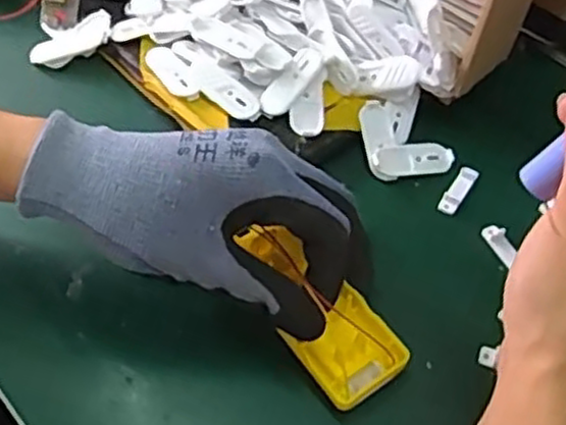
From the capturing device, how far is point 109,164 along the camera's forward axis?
0.317 meters

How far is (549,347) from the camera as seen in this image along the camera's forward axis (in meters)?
0.260

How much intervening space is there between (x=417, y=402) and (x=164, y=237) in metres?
0.139

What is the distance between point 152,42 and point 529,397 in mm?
322

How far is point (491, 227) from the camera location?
39.8 cm

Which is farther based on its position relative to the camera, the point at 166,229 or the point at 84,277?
the point at 84,277

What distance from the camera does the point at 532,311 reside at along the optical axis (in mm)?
267

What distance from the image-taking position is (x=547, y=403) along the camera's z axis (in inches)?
10.03

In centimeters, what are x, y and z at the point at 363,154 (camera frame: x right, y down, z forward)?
(4.7, -3.4, 42.7)

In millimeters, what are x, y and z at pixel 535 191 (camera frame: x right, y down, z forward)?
(106, -9, 306)

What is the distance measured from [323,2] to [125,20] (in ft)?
0.427

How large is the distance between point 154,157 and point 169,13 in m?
0.194

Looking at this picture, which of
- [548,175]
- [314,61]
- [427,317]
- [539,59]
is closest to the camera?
[548,175]

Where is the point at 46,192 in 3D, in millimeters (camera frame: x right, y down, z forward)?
(-99, -9, 316)

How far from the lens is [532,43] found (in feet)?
1.617

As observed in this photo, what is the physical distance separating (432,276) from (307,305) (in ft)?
0.290

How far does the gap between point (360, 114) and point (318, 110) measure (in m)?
0.025

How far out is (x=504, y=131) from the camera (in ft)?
1.468

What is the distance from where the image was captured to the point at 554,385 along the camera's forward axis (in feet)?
0.838

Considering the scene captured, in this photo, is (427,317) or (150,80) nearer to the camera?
(427,317)

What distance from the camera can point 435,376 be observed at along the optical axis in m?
0.350

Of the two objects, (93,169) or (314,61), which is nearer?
(93,169)

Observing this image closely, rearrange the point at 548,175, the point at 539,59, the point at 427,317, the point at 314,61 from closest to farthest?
the point at 548,175, the point at 427,317, the point at 314,61, the point at 539,59
